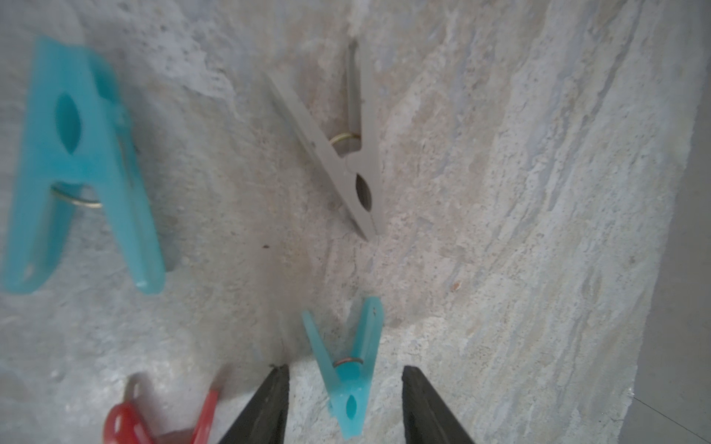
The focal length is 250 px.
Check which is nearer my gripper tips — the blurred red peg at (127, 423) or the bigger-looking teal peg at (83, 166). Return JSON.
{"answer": "blurred red peg"}
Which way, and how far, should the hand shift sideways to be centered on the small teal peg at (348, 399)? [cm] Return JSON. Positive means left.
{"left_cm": -0.1}
